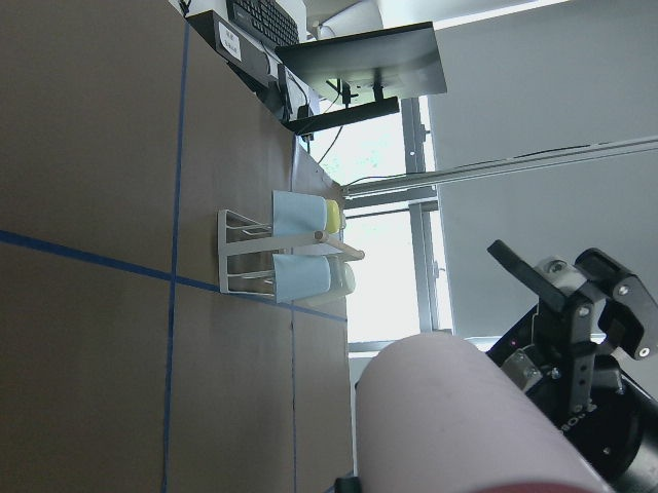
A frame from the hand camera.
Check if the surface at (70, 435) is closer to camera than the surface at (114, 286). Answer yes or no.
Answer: Yes
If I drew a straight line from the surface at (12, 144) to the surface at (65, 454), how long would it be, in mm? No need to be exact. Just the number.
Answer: 289
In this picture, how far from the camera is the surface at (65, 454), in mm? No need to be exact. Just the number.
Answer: 443
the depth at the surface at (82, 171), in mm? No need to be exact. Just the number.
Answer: 503
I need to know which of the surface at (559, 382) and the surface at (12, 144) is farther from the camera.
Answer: surface at (12, 144)
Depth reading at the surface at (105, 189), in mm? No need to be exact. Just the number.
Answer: 531
